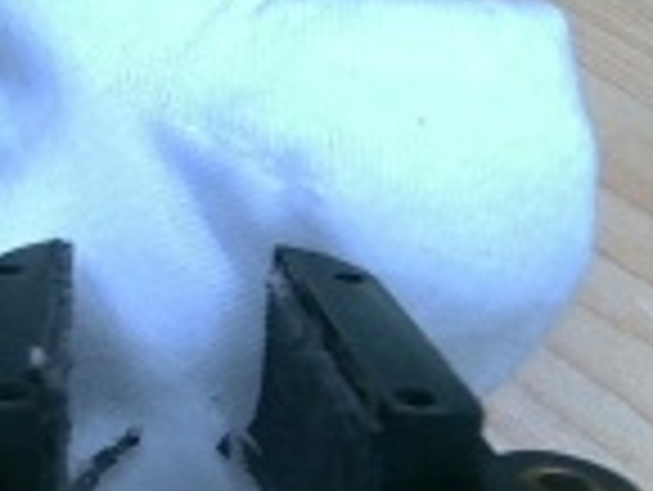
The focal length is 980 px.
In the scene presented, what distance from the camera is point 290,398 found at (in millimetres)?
86

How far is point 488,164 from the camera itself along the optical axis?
0.096 metres

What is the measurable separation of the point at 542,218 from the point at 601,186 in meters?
0.075

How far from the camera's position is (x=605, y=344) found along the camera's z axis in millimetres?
152

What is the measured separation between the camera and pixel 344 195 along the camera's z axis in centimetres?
9.4

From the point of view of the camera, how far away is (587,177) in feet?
0.324

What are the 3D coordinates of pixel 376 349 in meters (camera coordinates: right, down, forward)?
(0.003, 0.008, 0.078)

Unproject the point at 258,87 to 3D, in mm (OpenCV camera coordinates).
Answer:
(-7, -15, 96)

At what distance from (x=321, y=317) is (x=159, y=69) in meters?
0.032

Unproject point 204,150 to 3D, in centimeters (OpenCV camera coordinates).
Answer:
(-1.2, -0.9, 9.5)

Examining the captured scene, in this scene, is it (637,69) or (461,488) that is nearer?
(461,488)

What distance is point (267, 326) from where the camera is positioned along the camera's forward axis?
0.091 metres

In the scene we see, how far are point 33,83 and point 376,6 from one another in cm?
3.5

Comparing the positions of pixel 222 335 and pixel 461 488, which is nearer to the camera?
pixel 461 488

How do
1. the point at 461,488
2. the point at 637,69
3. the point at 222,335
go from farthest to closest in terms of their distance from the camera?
the point at 637,69 > the point at 222,335 > the point at 461,488

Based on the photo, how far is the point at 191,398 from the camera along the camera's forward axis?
0.093 metres

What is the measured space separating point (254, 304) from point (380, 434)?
2.7cm

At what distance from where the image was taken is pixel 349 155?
0.309 feet

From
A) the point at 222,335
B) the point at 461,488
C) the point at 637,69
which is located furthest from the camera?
the point at 637,69

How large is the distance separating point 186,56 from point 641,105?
4.04 inches

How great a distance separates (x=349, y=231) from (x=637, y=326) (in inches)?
2.93

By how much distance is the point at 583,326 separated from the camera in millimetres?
153

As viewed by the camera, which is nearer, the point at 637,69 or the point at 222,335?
the point at 222,335
